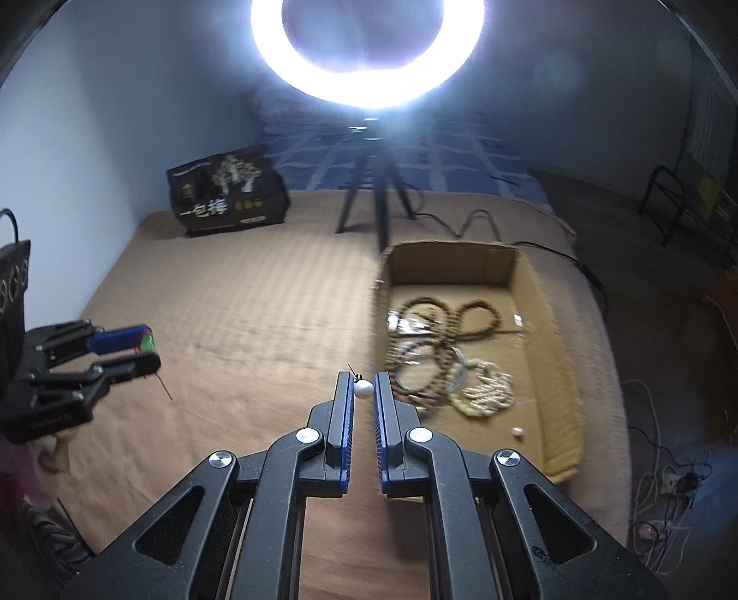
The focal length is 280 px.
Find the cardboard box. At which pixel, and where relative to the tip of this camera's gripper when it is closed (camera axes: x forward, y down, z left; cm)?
(553, 351), offset (9.5, 0.5, -18.0)

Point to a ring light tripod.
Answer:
[380, 203]

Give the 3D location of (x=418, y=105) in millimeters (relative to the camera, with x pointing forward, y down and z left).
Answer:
(957, -845, -232)

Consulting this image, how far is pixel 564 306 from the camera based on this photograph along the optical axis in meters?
0.31

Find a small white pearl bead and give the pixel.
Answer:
(362, 389)

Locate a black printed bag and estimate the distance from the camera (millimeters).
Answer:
(226, 198), 449 millimeters

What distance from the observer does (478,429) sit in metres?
0.23

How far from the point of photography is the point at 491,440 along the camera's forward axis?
0.724ft

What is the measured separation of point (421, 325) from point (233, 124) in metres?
1.06

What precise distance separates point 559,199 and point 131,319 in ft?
5.38

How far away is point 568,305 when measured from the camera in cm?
31.3

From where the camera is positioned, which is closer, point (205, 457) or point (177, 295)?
point (205, 457)

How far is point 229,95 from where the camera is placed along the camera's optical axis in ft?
2.50

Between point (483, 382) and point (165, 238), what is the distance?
66.7cm

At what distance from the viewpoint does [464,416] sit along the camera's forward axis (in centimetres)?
23.9

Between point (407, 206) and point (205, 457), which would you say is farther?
point (407, 206)

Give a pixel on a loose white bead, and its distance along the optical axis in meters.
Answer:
(517, 432), 0.217 meters

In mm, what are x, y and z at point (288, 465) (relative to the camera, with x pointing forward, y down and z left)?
(66, 42, 20)

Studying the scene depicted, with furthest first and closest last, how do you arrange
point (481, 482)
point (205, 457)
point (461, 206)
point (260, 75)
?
point (260, 75) > point (461, 206) > point (205, 457) > point (481, 482)

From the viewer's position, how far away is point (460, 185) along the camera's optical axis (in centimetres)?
54.5

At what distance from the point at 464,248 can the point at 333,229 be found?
0.753 feet

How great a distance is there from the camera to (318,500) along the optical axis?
209mm
